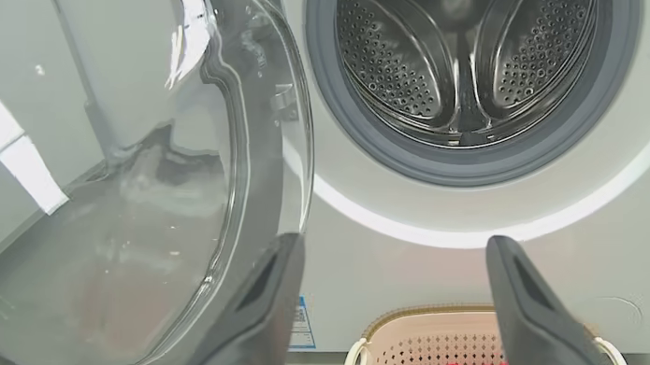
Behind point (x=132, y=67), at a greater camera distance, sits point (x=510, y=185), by 22.0 centimeters.
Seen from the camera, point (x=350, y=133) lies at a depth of 51.6 centimeters.
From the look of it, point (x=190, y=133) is 32.0 centimeters from the camera.
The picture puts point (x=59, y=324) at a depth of 24.7 centimeters.
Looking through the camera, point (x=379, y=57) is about 84.7 centimeters away.
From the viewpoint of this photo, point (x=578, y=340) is 6.4 centimeters away.
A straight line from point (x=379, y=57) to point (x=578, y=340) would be 82.6 centimeters long.
